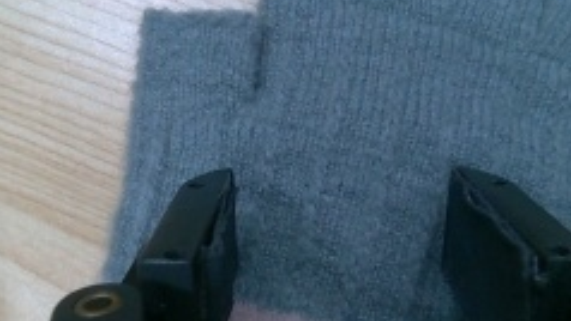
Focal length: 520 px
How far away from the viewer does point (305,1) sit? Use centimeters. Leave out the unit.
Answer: 13.3
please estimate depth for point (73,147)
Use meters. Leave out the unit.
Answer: 0.127
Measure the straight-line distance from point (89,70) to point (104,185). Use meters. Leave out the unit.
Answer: 0.030
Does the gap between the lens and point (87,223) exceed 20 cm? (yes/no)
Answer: no
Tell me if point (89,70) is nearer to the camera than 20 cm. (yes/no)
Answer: yes
